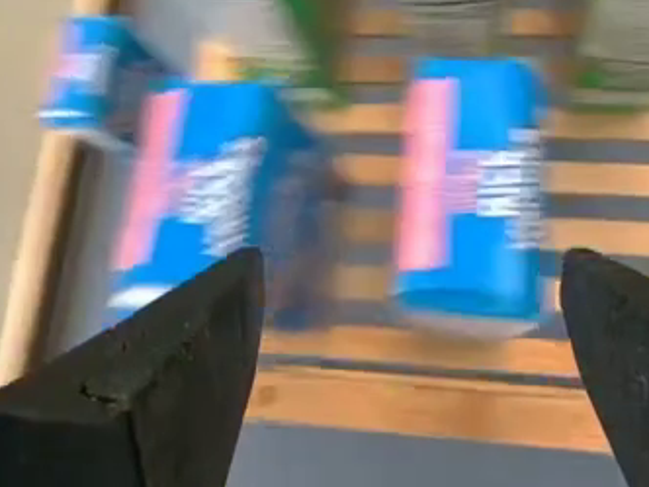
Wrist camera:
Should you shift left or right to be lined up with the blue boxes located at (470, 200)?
right

